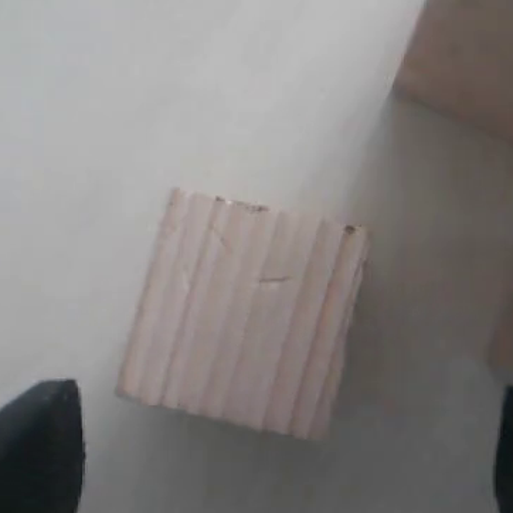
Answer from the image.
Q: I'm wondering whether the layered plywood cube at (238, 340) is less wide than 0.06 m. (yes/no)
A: yes
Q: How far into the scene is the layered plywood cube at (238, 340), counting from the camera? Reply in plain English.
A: The layered plywood cube at (238, 340) appears at a camera distance of 0.155 m.
